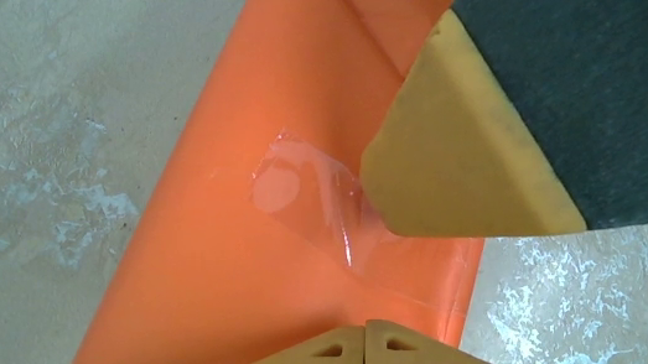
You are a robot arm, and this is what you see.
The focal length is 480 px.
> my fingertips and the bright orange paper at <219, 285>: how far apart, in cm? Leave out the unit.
3.0
